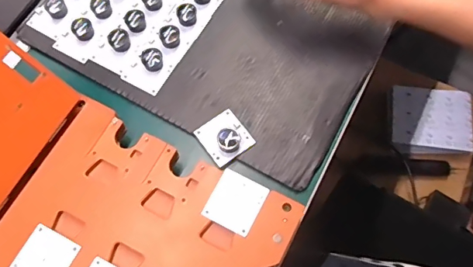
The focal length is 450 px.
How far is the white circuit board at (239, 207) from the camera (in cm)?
39.4
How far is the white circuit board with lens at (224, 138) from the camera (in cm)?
44.7
